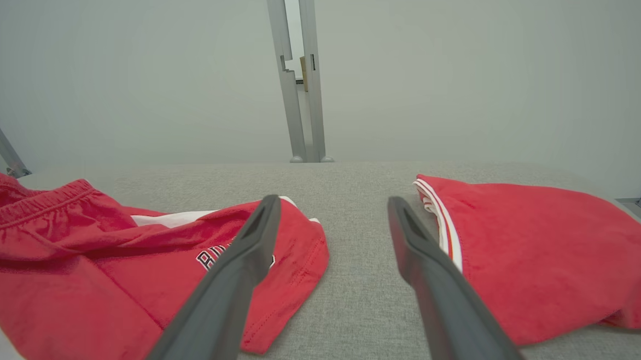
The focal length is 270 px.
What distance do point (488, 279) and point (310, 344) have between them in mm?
141

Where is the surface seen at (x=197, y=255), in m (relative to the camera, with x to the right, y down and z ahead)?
(-0.108, 0.066, 0.238)

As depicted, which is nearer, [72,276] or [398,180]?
[72,276]

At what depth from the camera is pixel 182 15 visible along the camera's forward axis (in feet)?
2.022

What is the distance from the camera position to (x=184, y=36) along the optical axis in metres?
0.640

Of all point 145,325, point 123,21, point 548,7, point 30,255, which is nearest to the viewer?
point 145,325

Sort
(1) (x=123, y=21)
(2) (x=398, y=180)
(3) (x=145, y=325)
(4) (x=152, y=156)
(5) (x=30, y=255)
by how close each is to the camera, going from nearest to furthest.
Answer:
(3) (x=145, y=325)
(5) (x=30, y=255)
(2) (x=398, y=180)
(1) (x=123, y=21)
(4) (x=152, y=156)

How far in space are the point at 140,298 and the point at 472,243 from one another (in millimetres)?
273

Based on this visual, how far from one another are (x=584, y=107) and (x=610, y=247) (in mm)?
593

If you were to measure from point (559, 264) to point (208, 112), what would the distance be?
0.760m

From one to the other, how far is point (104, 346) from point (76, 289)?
63mm

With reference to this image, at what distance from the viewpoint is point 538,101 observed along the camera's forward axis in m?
0.613

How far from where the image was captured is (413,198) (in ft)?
1.072

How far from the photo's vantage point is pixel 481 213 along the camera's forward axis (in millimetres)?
260

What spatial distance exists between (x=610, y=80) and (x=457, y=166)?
520 millimetres

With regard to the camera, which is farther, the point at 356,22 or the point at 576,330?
the point at 356,22

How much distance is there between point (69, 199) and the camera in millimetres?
254

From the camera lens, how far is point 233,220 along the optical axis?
26.3cm

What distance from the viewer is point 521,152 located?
67.7cm

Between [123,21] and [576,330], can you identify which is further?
[123,21]

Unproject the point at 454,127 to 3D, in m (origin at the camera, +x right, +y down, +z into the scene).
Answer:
(0.334, -0.131, 0.666)

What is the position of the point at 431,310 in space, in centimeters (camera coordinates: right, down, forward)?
(2.9, 3.4, 6.9)

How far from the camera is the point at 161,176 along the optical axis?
440 mm
